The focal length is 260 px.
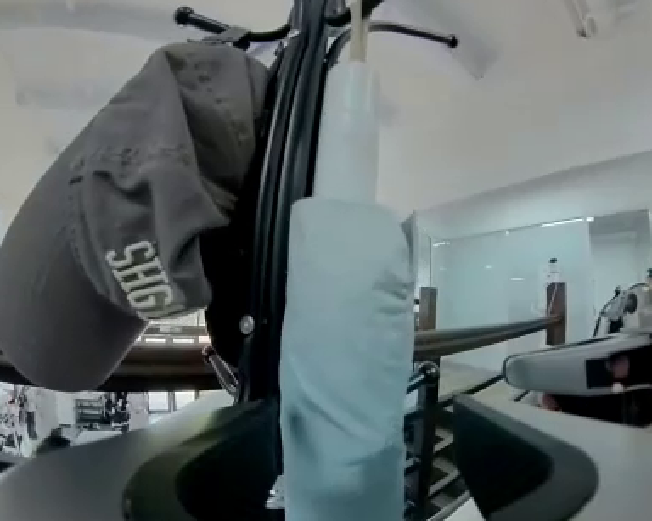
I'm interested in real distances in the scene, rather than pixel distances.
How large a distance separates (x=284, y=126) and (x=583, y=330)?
4267mm

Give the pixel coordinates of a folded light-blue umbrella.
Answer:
(347,394)

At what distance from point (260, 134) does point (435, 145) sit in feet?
10.429

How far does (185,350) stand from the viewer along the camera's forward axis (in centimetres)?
38.1

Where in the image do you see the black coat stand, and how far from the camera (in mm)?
(279, 175), 169 mm

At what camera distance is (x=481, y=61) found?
2.093 m

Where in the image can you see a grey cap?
(116, 241)

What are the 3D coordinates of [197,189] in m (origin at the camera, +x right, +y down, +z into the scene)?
(-0.063, -0.035, 0.120)

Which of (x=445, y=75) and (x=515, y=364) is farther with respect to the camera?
(x=445, y=75)

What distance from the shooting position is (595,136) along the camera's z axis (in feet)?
3.906

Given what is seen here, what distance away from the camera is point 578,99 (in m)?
1.286

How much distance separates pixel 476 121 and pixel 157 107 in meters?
3.017

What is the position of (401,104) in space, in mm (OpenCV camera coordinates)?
(962, -2156, 3096)

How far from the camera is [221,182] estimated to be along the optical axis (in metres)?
0.152

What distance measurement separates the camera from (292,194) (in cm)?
16.8

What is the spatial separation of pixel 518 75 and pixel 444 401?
2.966 m

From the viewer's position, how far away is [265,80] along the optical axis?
7.13 inches

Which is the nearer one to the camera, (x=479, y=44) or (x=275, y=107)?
(x=275, y=107)

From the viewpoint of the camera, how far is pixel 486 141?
6.911 ft

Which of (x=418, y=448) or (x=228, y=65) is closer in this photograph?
(x=228, y=65)
